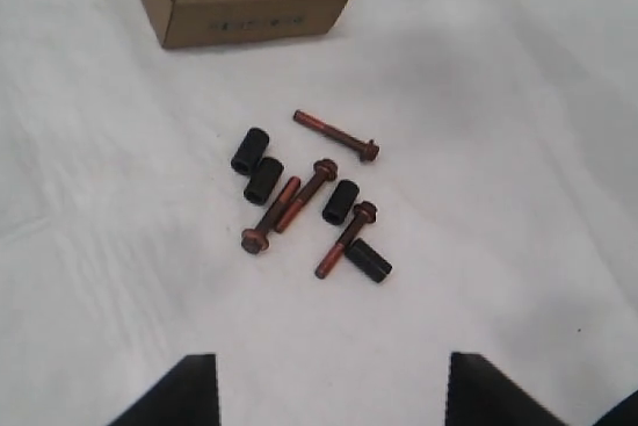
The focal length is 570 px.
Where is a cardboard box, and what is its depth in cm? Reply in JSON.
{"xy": [188, 17], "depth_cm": 40.4}
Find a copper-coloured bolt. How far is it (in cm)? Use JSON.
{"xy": [365, 210], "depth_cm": 43.5}
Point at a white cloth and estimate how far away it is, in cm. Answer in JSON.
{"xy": [530, 114], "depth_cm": 57.5}
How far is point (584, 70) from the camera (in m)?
0.637
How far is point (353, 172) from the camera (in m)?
0.462
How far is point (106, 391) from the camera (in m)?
0.333
